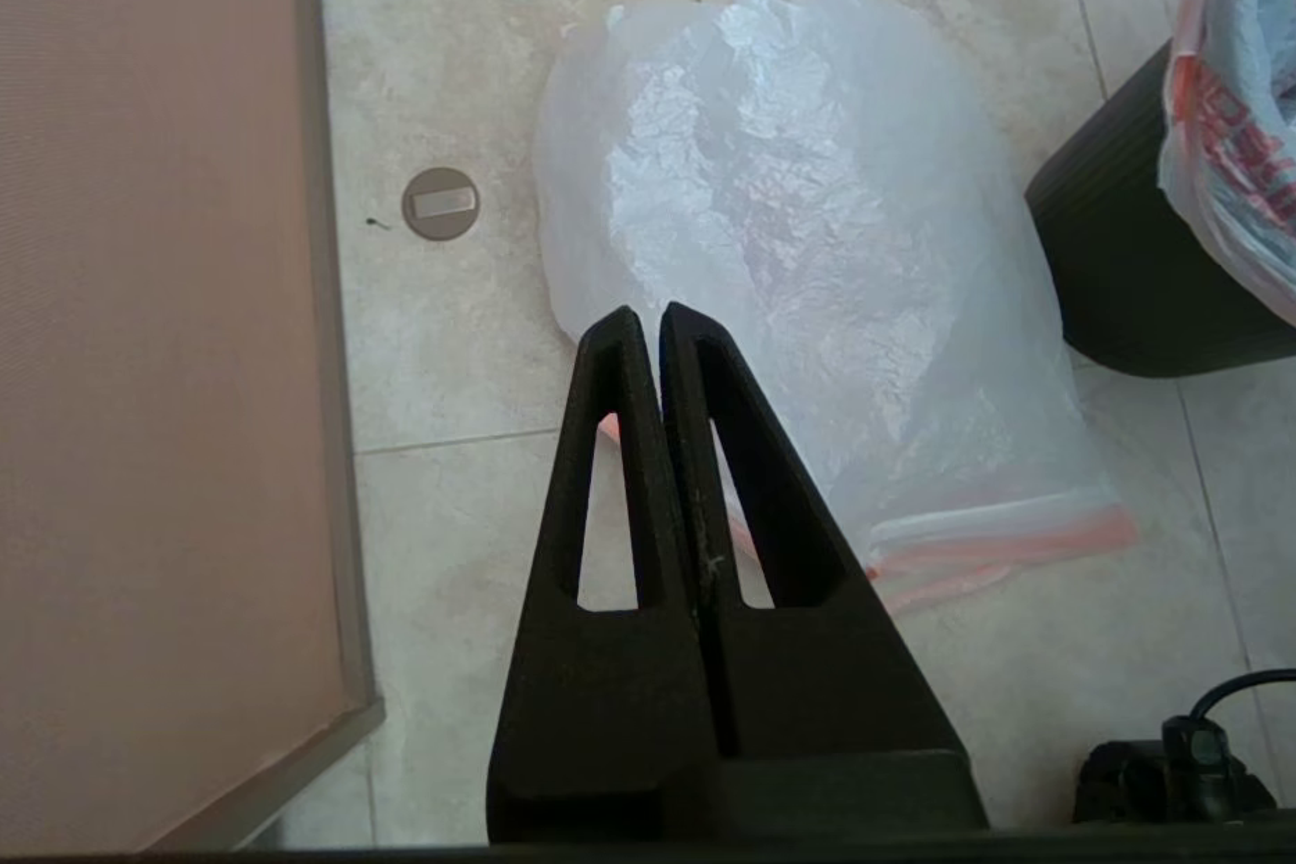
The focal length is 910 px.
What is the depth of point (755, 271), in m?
0.54
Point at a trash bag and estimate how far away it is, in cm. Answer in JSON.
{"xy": [777, 182], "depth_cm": 53.9}
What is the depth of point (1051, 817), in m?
0.61
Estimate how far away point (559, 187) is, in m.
0.58
